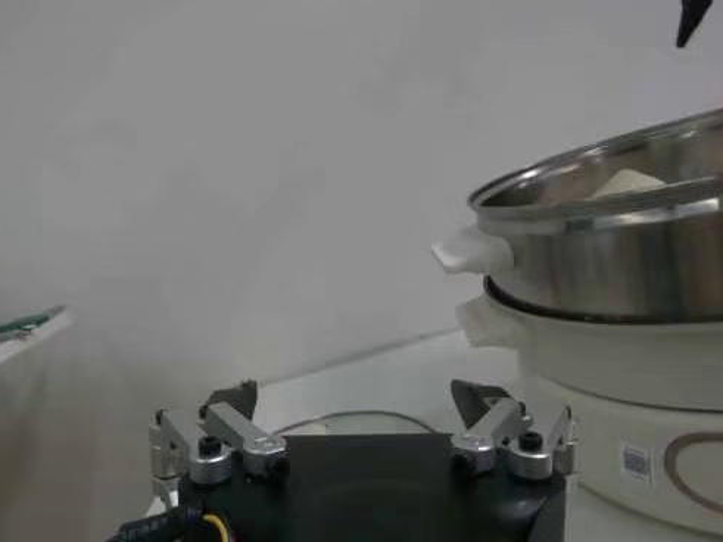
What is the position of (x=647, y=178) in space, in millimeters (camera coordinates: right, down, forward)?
(237, -76, 417)

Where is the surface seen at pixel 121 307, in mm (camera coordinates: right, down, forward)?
(-363, 55, 706)

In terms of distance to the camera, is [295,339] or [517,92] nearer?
[517,92]

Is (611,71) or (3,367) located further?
(3,367)

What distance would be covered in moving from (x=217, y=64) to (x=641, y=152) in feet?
1.693

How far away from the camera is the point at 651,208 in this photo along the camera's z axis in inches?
9.74

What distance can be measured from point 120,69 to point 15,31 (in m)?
0.150

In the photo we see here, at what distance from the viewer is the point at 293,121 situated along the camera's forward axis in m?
0.659

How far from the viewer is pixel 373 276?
2.318 feet

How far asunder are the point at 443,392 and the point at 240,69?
1.608 feet

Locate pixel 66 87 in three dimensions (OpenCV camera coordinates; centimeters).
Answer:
(-40.8, -25.4, 64.1)

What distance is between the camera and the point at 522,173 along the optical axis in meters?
0.466

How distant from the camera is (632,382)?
291 millimetres

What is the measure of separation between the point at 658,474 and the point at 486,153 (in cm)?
47.0

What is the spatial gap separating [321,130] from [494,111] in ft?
0.764

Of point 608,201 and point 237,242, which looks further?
point 237,242

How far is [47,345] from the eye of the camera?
716 millimetres

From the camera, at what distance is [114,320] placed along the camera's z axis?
2.330 ft

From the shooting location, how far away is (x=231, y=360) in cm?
72.7

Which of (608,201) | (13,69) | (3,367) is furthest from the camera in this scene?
(3,367)

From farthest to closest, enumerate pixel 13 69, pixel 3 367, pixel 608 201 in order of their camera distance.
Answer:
pixel 3 367 > pixel 13 69 > pixel 608 201

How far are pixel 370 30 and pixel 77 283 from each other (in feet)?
1.819

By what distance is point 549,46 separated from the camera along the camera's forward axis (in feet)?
2.117
